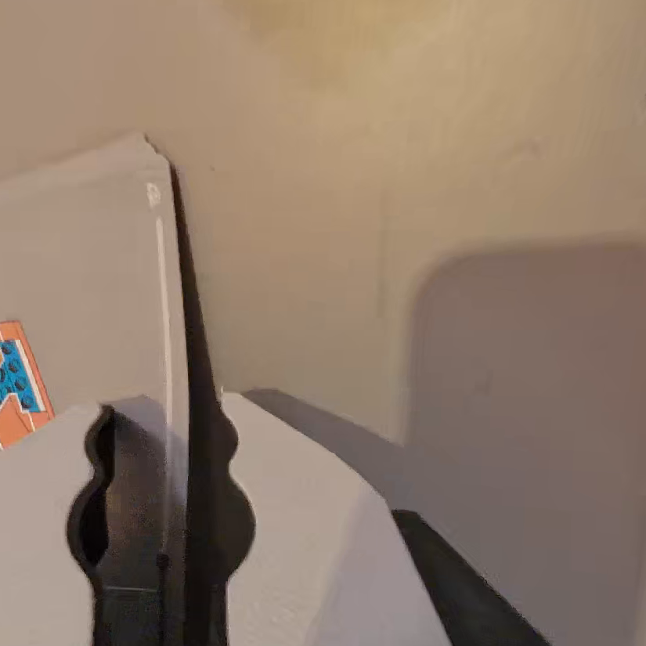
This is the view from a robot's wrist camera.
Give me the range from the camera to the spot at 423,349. About 14.3 centimetres.
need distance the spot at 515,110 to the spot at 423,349 About 4.5 centimetres.
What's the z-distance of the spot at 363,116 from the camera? About 13.9 centimetres.
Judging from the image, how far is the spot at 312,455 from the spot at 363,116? About 6.9 centimetres.
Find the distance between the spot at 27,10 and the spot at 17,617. About 13.5 centimetres.
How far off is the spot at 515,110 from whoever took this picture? About 13.5 centimetres.
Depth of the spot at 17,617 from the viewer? About 6.5 centimetres.
